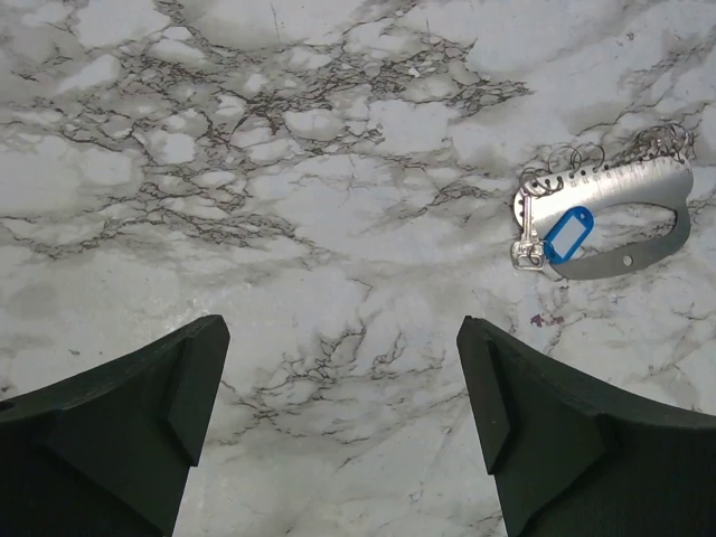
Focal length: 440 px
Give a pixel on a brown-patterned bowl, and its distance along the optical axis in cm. I can't see the brown-patterned bowl here.
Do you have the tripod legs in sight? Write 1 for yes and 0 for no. 0
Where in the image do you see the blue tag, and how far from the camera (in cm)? (x=570, y=236), 31.2 centimeters
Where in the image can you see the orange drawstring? I can't answer that: there isn't an orange drawstring in the photo.
